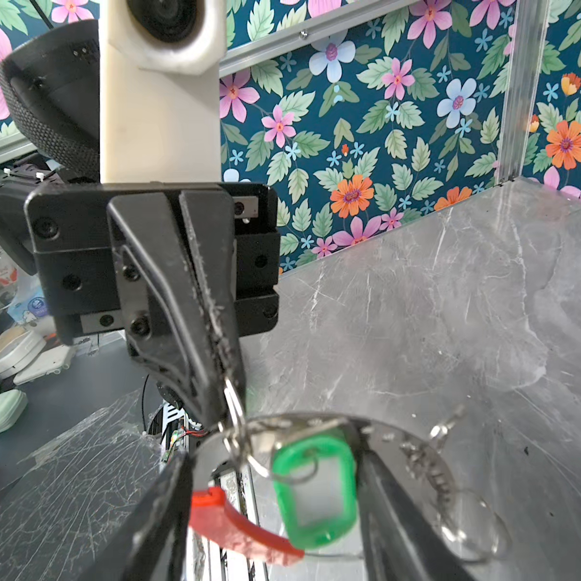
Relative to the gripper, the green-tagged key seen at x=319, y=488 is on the right.
